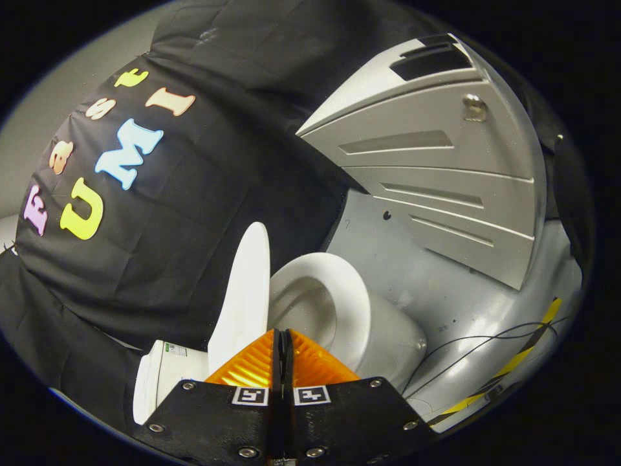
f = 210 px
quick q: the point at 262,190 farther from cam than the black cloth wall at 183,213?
yes
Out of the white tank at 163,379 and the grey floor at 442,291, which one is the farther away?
the grey floor
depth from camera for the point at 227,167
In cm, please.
99.5 cm
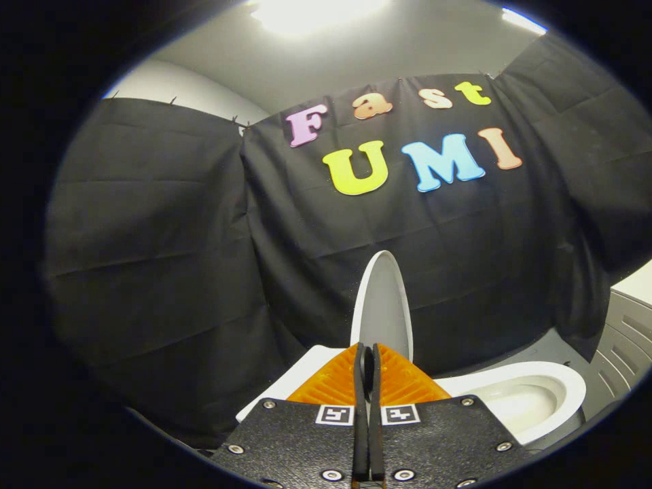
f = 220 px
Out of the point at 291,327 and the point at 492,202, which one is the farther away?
the point at 291,327
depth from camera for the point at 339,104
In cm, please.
111.0 cm
